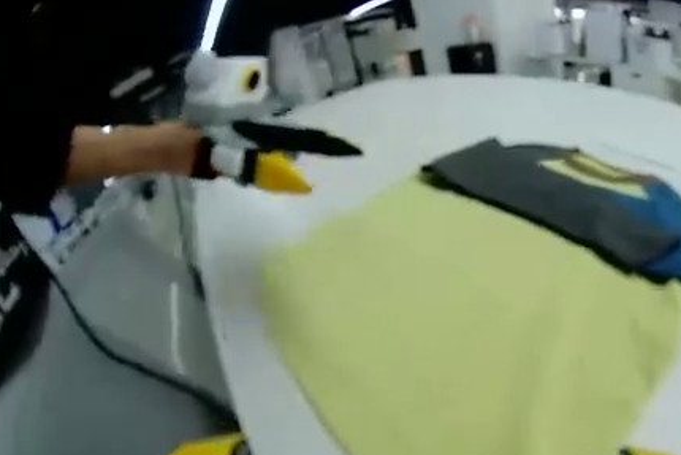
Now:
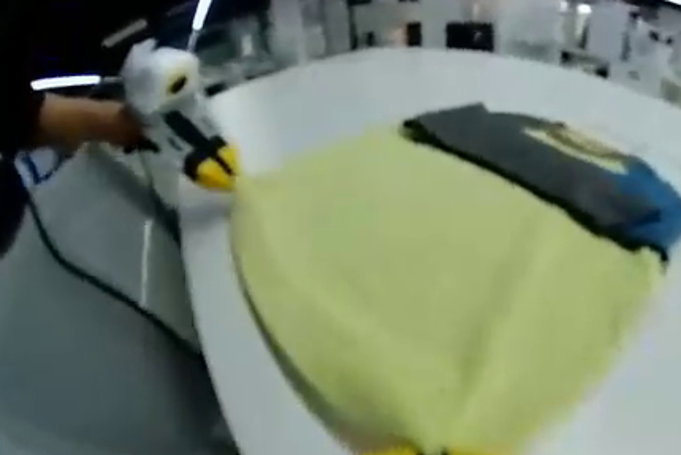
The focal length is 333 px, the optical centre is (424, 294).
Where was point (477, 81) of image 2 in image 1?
[486, 111]
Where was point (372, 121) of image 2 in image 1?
[392, 171]
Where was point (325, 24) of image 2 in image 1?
[328, 59]
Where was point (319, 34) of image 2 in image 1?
[323, 68]
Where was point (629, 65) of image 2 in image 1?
[630, 67]
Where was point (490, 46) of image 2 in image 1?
[493, 67]
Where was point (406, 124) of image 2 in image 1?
[424, 169]
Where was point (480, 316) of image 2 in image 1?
[518, 379]
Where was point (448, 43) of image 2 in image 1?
[452, 68]
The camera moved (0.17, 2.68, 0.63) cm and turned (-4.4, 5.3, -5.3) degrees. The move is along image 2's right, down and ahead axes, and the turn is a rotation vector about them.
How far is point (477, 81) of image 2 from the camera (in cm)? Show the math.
Match in image 1: (486, 111)
Lens distortion: too large to triangulate
Estimated depth ≈ 65.4 cm
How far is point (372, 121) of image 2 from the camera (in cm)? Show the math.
Match in image 1: (392, 171)
Lens distortion: too large to triangulate
Estimated depth ≈ 45.4 cm
